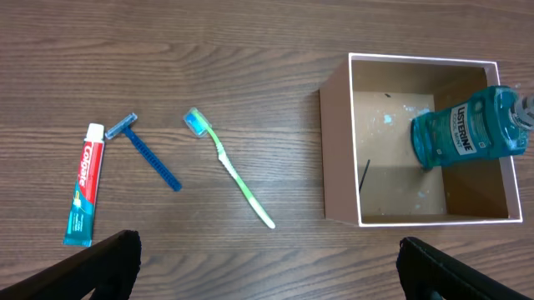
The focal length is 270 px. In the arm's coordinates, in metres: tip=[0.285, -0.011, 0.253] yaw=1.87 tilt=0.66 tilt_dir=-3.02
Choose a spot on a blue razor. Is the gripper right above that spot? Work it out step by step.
Blue razor: pixel (121, 127)
Going straight down, the gripper lands at: (239, 213)
Offset right in the picture ~ -0.150 m
Offset up in the picture ~ 0.104 m
Picture right, in the arm's axes = (cos(yaw), sin(yaw)) = (cos(1.87), sin(1.87)) = (-0.295, 0.956)
Picture up, in the arm's axes = (-sin(yaw), cos(yaw)) = (-0.956, -0.295)
Move = offset right * picture right + offset up * picture up = -0.150 * (-0.295, 0.956) + 0.104 * (-0.956, -0.295) = (-0.055, -0.174) m
Goal = tip + move = (0.285, -0.011) + (-0.055, -0.174) = (0.230, -0.185) m
Length of the move = sqrt((-0.055)**2 + (-0.174)**2) = 0.182 m
Lined up (within 0.02 m)? 0.182 >= 0.02, so no
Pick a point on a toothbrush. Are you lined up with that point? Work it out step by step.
Toothbrush: pixel (195, 120)
Going straight down, the gripper lands at: (239, 213)
Offset right in the picture ~ -0.061 m
Offset up in the picture ~ 0.119 m
Picture right, in the arm's axes = (cos(yaw), sin(yaw)) = (cos(1.87), sin(1.87)) = (-0.295, 0.956)
Picture up, in the arm's axes = (-sin(yaw), cos(yaw)) = (-0.956, -0.295)
Move = offset right * picture right + offset up * picture up = -0.061 * (-0.295, 0.956) + 0.119 * (-0.956, -0.295) = (-0.096, -0.093) m
Goal = tip + move = (0.285, -0.011) + (-0.096, -0.093) = (0.189, -0.104) m
Length of the move = sqrt((-0.096)**2 + (-0.093)**2) = 0.134 m
Lined up (within 0.02 m)? 0.134 >= 0.02, so no
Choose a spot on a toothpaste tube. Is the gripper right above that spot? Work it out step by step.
Toothpaste tube: pixel (78, 234)
Going straight down, the gripper lands at: (239, 213)
Offset right in the picture ~ -0.187 m
Offset up in the picture ~ -0.025 m
Picture right, in the arm's axes = (cos(yaw), sin(yaw)) = (cos(1.87), sin(1.87)) = (-0.295, 0.956)
Picture up, in the arm's axes = (-sin(yaw), cos(yaw)) = (-0.956, -0.295)
Move = offset right * picture right + offset up * picture up = -0.187 * (-0.295, 0.956) + (-0.025) * (-0.956, -0.295) = (0.079, -0.171) m
Goal = tip + move = (0.285, -0.011) + (0.079, -0.171) = (0.364, -0.182) m
Length of the move = sqrt(0.079**2 + (-0.171)**2) = 0.188 m
Lined up (within 0.02 m)? 0.188 >= 0.02, so no
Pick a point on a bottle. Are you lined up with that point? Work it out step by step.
Bottle: pixel (481, 128)
Going straight down, the gripper lands at: (239, 213)
Offset right in the picture ~ 0.252 m
Offset up in the picture ~ 0.094 m
Picture right, in the arm's axes = (cos(yaw), sin(yaw)) = (cos(1.87), sin(1.87)) = (-0.295, 0.956)
Picture up, in the arm's axes = (-sin(yaw), cos(yaw)) = (-0.956, -0.295)
Move = offset right * picture right + offset up * picture up = 0.252 * (-0.295, 0.956) + 0.094 * (-0.956, -0.295) = (-0.164, 0.213) m
Goal = tip + move = (0.285, -0.011) + (-0.164, 0.213) = (0.121, 0.202) m
Length of the move = sqrt((-0.164)**2 + 0.213**2) = 0.269 m
Lined up (within 0.02 m)? 0.269 >= 0.02, so no
